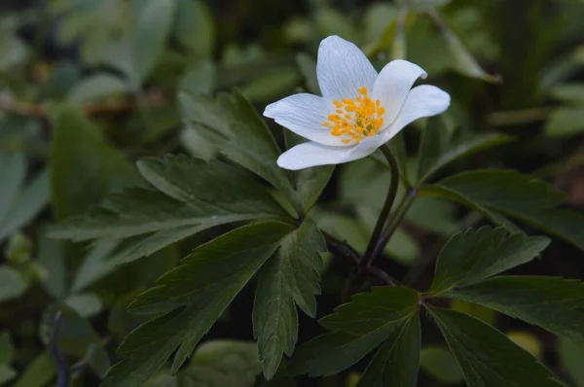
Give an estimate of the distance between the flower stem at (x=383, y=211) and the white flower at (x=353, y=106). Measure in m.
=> 0.019 m
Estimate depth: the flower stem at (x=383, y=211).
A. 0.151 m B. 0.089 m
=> A
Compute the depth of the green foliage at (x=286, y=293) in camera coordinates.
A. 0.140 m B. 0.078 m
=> A
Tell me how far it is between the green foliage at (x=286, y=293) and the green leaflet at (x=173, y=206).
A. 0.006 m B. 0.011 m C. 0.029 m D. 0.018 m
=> C
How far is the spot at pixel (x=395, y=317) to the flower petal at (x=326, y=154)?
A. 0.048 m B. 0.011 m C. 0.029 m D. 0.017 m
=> C
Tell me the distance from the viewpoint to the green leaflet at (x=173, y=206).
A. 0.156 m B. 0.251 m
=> A
